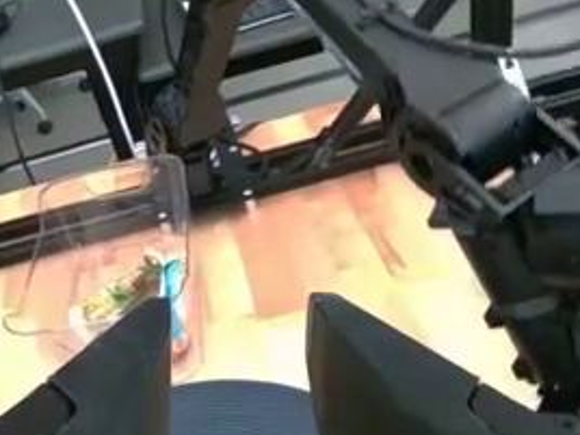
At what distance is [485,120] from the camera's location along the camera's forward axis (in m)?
0.42

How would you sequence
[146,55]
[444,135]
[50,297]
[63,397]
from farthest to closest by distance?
[146,55]
[50,297]
[444,135]
[63,397]

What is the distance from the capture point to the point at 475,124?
16.55 inches

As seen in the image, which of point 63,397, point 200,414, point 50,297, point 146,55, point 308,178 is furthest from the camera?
point 146,55

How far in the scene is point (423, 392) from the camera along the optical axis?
8.5cm

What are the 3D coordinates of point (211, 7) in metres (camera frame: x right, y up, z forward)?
(-0.066, 0.171, 0.565)

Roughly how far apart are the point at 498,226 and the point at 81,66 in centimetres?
82.1

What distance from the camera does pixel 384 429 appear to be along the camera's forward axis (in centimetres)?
9.2

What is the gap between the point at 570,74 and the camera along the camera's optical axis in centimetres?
94.4

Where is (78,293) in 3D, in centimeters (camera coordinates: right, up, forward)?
(-24.5, -8.8, 78.4)

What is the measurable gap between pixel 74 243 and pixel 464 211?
0.58 metres

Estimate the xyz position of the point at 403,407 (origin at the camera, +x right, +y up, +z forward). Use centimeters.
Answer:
(1.3, -2.2, 8.6)

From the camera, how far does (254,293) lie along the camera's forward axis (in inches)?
29.25

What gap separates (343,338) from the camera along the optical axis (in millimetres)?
101

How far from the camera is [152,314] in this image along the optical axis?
95 mm

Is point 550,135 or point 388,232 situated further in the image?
point 388,232

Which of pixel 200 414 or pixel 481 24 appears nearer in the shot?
pixel 200 414

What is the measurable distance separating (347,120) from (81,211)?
0.36 meters

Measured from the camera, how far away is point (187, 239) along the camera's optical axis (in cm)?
84.0

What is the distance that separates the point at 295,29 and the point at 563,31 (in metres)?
2.09

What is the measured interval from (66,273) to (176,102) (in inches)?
10.04

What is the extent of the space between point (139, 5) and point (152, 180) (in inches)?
15.44

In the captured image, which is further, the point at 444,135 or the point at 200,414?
the point at 200,414
